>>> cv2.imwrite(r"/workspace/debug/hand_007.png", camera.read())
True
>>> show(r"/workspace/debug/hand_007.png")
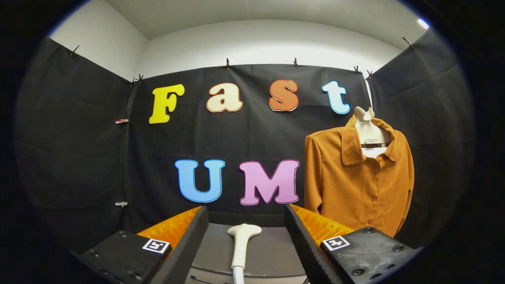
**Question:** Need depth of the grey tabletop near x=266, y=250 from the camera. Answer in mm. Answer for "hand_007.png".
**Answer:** 400 millimetres

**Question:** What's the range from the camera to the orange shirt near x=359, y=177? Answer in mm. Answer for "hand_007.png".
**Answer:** 388 millimetres

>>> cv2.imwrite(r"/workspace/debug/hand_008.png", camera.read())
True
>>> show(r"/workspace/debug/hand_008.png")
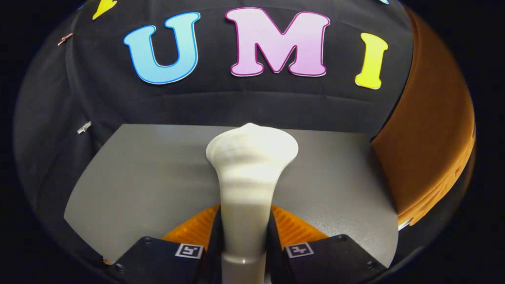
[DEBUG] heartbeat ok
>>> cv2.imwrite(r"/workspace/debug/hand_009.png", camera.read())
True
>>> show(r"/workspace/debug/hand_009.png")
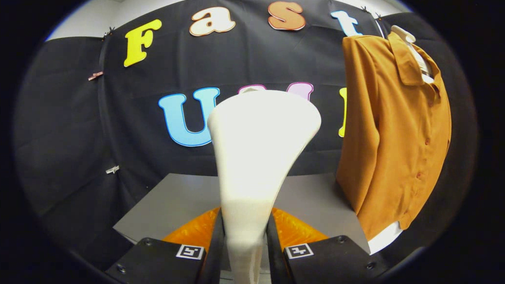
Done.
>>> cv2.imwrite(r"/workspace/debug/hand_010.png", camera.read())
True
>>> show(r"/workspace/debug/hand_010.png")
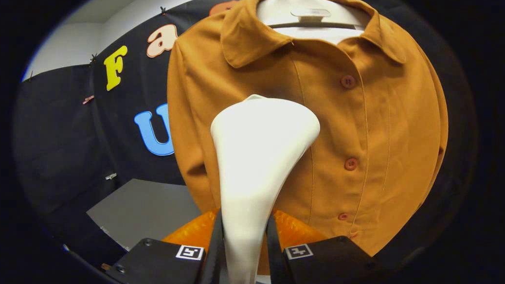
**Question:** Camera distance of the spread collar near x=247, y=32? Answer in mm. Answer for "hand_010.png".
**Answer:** 124 millimetres

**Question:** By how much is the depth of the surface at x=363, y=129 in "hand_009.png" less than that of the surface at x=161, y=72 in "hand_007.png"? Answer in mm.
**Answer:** 924 millimetres

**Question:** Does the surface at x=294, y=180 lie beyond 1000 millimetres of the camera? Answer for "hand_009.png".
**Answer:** no

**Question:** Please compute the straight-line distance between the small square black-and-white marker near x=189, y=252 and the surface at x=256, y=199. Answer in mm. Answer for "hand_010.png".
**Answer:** 67 millimetres

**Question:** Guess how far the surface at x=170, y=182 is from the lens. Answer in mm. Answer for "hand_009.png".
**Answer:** 462 millimetres

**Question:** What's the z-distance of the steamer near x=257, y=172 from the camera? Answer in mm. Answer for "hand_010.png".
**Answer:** 120 millimetres

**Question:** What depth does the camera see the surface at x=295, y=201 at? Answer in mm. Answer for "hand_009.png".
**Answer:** 365 millimetres

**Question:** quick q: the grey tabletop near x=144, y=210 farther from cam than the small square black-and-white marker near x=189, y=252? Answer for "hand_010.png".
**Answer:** yes

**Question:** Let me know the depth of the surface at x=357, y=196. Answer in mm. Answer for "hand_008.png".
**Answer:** 193 millimetres

